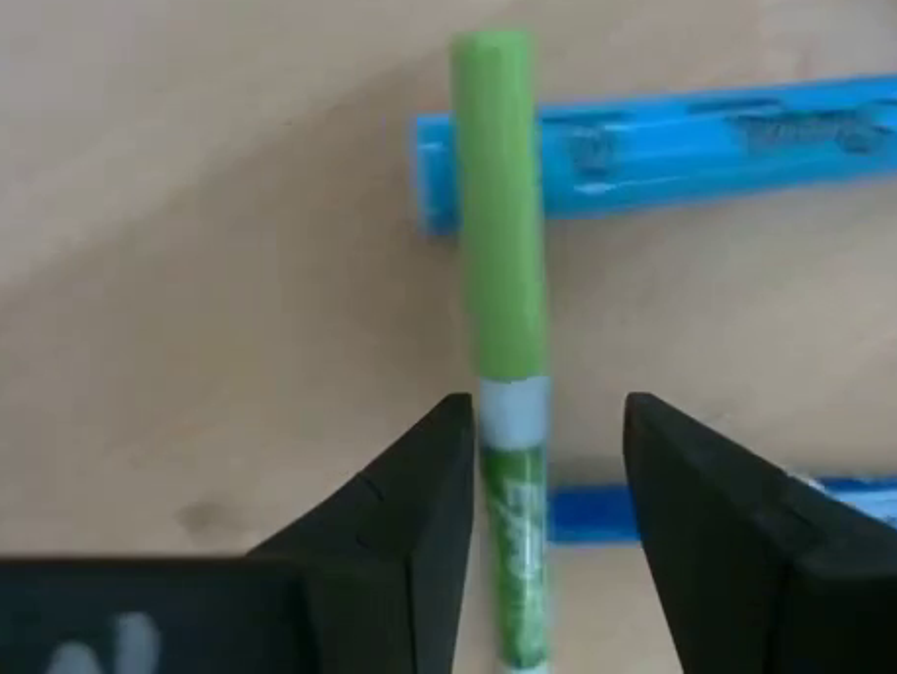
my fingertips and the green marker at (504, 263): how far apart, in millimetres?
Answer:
35mm in a straight line.
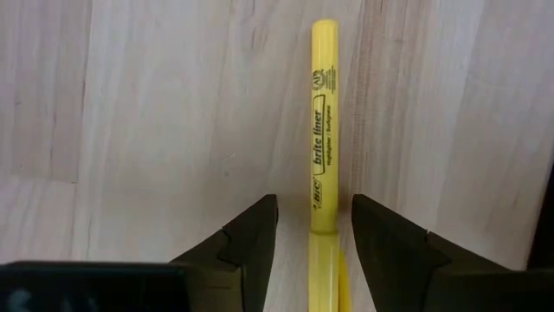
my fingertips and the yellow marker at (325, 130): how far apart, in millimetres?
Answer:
32mm in a straight line.
